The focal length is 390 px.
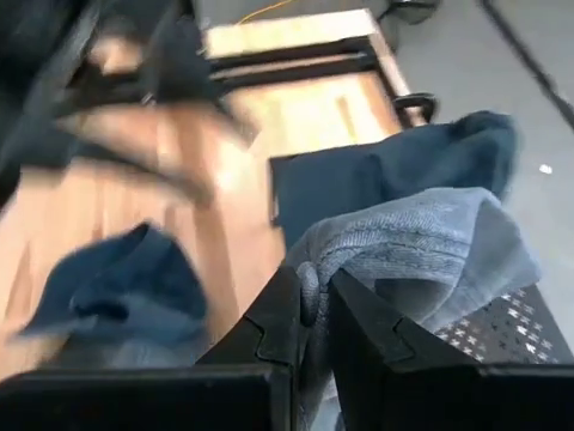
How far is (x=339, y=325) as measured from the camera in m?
0.082

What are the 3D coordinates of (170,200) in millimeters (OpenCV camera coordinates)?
(-180, -23, 594)

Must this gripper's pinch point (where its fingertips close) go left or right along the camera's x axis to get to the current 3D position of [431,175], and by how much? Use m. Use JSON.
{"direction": "right", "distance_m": 0.109}

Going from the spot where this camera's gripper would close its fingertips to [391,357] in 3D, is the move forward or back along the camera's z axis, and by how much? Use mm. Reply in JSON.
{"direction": "back", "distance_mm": 49}

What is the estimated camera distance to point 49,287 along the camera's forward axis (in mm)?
490

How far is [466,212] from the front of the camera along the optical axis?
0.126 m

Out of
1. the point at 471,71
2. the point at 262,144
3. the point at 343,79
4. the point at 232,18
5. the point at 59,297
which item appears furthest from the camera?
the point at 232,18

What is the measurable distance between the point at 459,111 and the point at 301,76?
4.698ft

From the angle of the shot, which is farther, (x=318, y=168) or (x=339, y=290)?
(x=318, y=168)

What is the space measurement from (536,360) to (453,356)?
1.157ft

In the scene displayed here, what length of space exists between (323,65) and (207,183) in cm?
33.1

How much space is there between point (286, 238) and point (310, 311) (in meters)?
0.280

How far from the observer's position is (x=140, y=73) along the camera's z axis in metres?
0.709

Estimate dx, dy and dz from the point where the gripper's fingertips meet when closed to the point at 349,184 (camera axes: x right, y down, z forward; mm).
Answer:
(48, -47, 244)

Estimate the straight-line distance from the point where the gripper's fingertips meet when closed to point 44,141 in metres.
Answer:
0.120

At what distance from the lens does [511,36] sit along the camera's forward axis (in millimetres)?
2196

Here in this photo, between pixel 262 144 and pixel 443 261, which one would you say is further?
pixel 262 144

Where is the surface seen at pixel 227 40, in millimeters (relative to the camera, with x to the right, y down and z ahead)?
(-120, -354, 778)

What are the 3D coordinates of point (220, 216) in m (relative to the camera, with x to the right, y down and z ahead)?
(-0.100, 0.001, 0.583)

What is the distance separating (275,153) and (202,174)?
0.124 metres

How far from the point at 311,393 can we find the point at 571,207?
6.310 feet

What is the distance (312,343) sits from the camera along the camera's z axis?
95 millimetres

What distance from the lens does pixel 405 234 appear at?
0.376 ft

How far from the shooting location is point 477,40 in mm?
2178

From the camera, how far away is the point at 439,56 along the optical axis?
2091mm

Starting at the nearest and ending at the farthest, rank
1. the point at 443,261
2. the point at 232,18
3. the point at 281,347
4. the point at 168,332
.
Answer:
the point at 281,347
the point at 443,261
the point at 168,332
the point at 232,18

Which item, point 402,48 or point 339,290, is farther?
point 402,48
